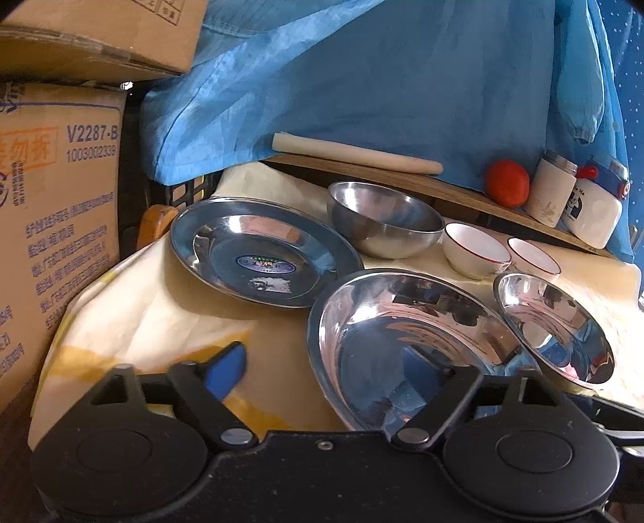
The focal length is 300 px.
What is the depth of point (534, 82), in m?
0.28
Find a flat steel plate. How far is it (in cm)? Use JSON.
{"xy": [262, 257], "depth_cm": 25.0}
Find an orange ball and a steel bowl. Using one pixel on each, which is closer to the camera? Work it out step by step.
Orange ball: pixel (506, 183), depth ≈ 35.2 cm
Steel bowl: pixel (382, 225), depth ≈ 25.4 cm
Depths: 25.4 < 35.2
Closer: steel bowl
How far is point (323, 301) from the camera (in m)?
0.17
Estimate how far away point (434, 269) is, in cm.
30.5
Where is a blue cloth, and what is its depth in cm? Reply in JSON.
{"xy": [362, 81], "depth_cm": 32.4}
